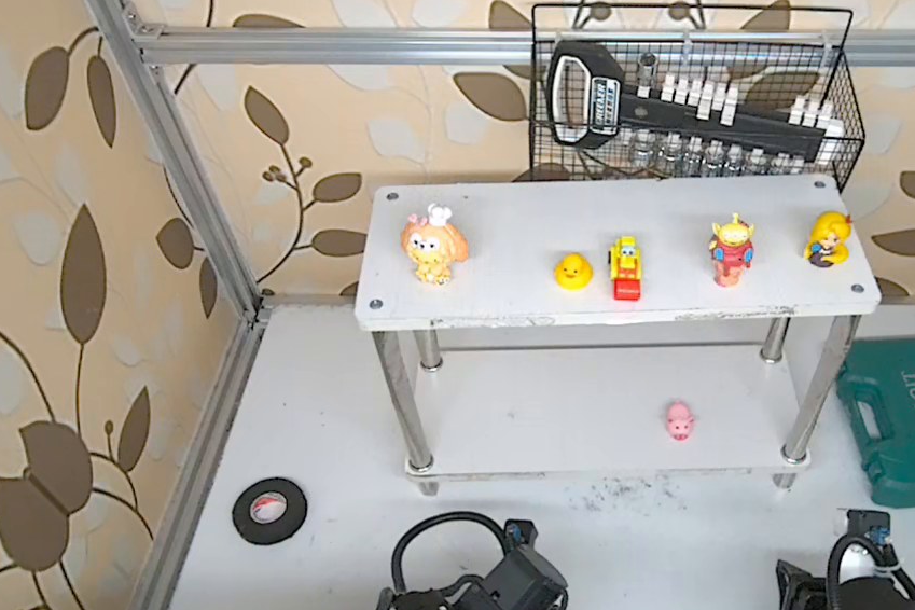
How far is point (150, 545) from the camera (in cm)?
101.4
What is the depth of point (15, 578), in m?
0.769
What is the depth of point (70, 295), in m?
0.838
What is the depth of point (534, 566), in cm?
67.3
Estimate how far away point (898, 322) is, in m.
1.207
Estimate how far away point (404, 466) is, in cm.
96.1
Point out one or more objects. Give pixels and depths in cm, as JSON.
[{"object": "yellow rubber duck", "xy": [573, 271], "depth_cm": 73.9}, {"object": "orange cat toy", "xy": [432, 247], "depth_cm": 72.2}, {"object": "yellow red toy car", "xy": [625, 255], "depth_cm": 75.0}, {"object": "pink pig toy", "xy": [679, 421], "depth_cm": 97.6}, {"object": "yellow bear toy", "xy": [828, 245], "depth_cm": 76.1}, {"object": "alien figure toy", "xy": [732, 248], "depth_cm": 71.7}]
